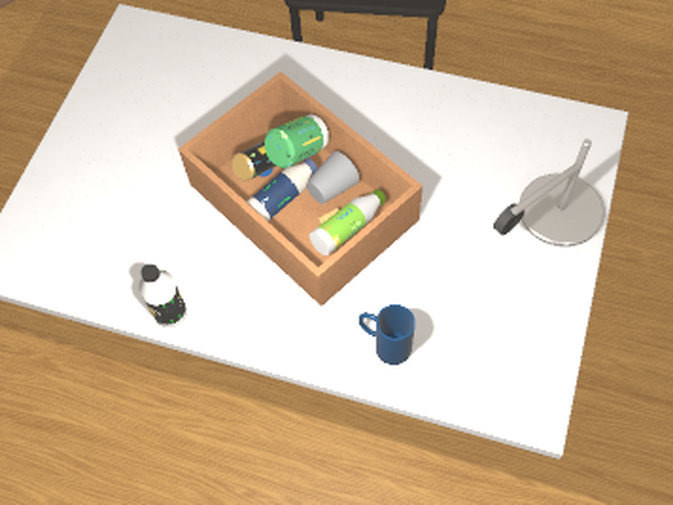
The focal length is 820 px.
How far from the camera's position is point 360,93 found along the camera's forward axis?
173.9 cm

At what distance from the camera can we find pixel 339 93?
1.74m

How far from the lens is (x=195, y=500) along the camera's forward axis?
204.8 centimetres

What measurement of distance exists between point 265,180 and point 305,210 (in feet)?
0.35

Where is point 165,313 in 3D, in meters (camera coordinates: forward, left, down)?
(1.435, 0.301, 0.106)

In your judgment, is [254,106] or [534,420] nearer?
[534,420]

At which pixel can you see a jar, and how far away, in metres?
(295,140), 1.497 metres

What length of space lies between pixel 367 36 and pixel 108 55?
3.851 ft

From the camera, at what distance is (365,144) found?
1.53 meters

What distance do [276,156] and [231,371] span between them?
2.865 feet

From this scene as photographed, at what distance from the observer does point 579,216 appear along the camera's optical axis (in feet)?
5.12

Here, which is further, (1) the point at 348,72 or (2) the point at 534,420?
(1) the point at 348,72

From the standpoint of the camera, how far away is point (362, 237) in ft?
4.70

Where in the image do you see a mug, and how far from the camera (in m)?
(396, 328), 1.451 m

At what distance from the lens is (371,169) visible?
61.60 inches

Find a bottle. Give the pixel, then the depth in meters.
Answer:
(346, 222), 1.476 meters

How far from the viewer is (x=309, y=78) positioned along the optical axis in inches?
69.42

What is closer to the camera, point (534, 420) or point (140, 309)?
point (534, 420)

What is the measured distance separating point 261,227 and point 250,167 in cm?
12.7

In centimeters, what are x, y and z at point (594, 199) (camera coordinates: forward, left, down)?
(157.6, -49.4, -10.1)
